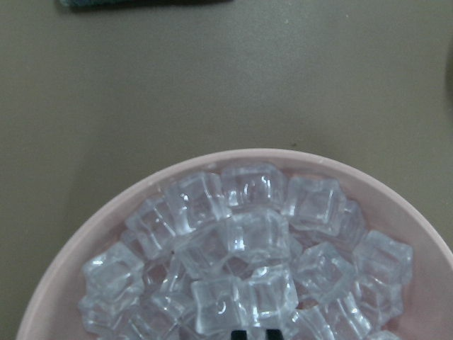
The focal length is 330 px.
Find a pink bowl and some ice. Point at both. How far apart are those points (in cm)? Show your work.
Pink bowl: at (52, 316), depth ≈ 17.0 cm
Ice: at (253, 184), depth ≈ 16.8 cm
Gap in the image plane ≈ 12.5 cm
Depth gap = 17.0 − 16.8 = 0.2 cm
Distance = √(gap in the image plane² + depth gap²) = √(12.5² + 0.2²) = 12.5 cm
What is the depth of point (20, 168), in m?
0.22
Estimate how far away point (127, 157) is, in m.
0.23
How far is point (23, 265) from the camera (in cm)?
21.9
